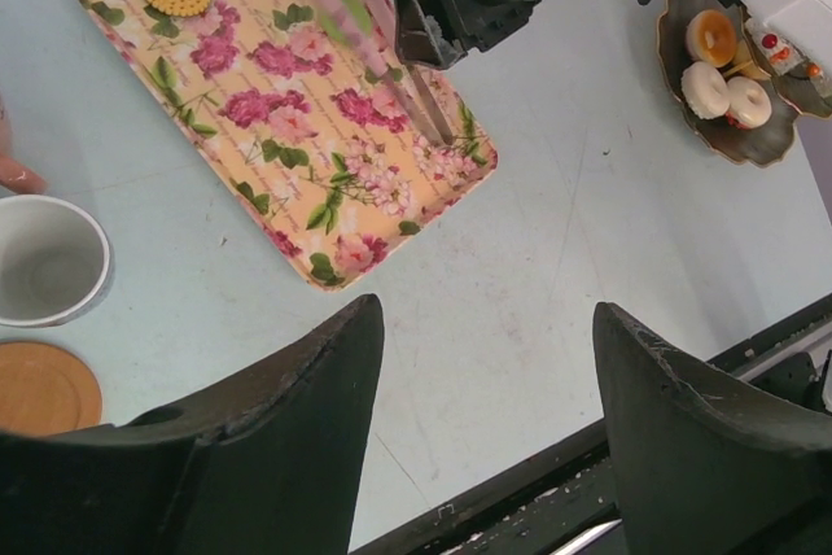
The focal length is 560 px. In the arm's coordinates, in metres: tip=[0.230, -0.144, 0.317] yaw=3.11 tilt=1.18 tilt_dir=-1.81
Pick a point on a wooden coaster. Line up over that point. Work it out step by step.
Wooden coaster: at (20, 387)
Going straight down, the gripper lands at: (300, 360)
Error right in the image ≈ -0.164 m
Error up in the image ≈ -0.020 m
Image right, in the arm's axes = (cos(yaw), sin(yaw)) = (cos(3.11), sin(3.11)) = (-1.000, 0.032)
Image up, in the arm's axes = (-sin(yaw), cos(yaw)) = (-0.032, -1.000)
Move = error right × image right + error up × image up = -0.164 × (-1.000, 0.032) + (-0.020) × (-0.032, -1.000) = (0.165, 0.015) m
Target = tip + move = (0.230, -0.144) + (0.165, 0.015) = (0.395, -0.129) m
Length of the move = √(0.165² + 0.015²) = 0.166 m
Lined up to begin with (within 0.02 m)? 0.166 ≥ 0.02, so no
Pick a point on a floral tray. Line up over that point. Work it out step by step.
Floral tray: at (290, 117)
Going straight down, the gripper lands at: (300, 360)
Error right in the image ≈ -0.024 m
Error up in the image ≈ 0.191 m
Image right, in the arm's axes = (cos(yaw), sin(yaw)) = (cos(3.11), sin(3.11)) = (-1.000, 0.032)
Image up, in the arm's axes = (-sin(yaw), cos(yaw)) = (-0.032, -1.000)
Move = error right × image right + error up × image up = -0.024 × (-1.000, 0.032) + 0.191 × (-0.032, -1.000) = (0.018, -0.192) m
Target = tip + move = (0.230, -0.144) + (0.018, -0.192) = (0.248, -0.336) m
Length of the move = √(0.018² + (-0.192)²) = 0.193 m
Lined up to begin with (within 0.02 m)? 0.193 ≥ 0.02, so no
